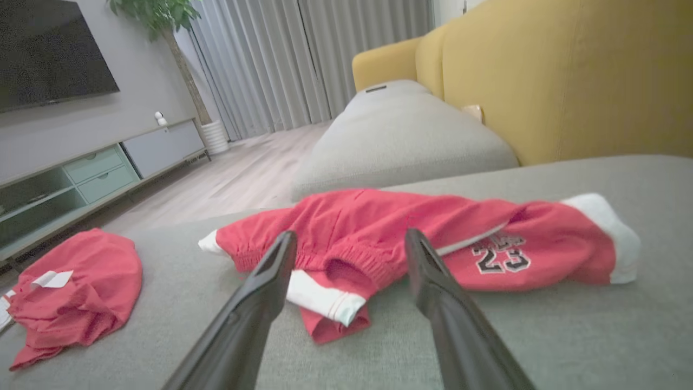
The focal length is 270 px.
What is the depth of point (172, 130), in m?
2.527
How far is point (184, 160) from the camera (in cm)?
263.8
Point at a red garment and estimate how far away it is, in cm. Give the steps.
Pixel: (521, 247)
Opposite edges: (218, 244), (639, 244)
Span in pixels = 639 − 218 = 421 px
Real span ≈ 33.5 cm
Depth = focal length × real span / span in pixels = 270 × 33.5 / 421 = 21.5 cm
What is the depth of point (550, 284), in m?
0.199
